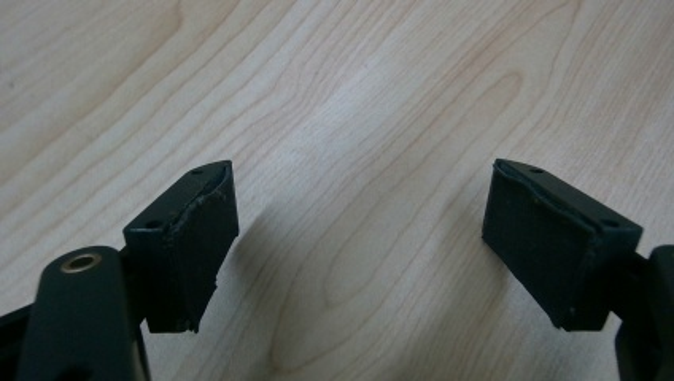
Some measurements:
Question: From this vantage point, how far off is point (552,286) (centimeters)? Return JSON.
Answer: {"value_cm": 6.7}

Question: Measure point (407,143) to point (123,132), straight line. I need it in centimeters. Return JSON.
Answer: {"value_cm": 10.0}

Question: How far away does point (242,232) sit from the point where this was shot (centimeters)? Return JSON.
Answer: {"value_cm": 10.5}

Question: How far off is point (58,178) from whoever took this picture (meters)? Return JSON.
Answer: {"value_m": 0.115}

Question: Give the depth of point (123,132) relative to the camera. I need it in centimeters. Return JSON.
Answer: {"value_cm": 12.1}

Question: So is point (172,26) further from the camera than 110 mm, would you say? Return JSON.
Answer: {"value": true}

